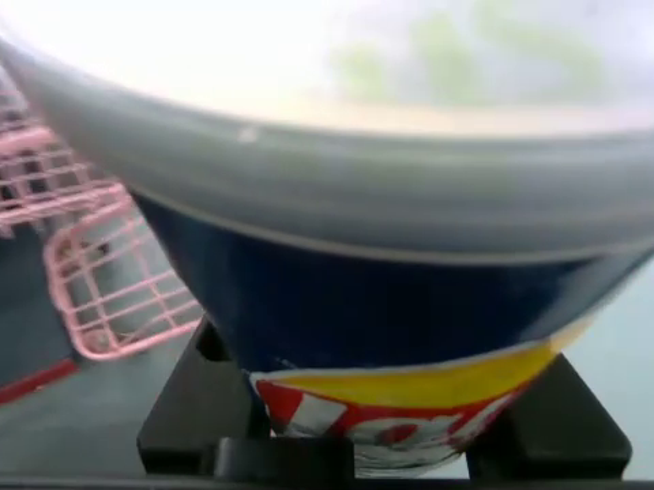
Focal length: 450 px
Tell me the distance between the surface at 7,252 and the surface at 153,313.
roughly 298 millimeters
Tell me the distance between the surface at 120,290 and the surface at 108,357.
roughly 154 millimeters
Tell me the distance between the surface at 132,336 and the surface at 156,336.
roughly 61 millimeters
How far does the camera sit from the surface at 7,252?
Maybe 853 millimeters.
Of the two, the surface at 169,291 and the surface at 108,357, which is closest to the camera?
The surface at 108,357 is nearer.
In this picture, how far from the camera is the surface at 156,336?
Maybe 859 millimeters.
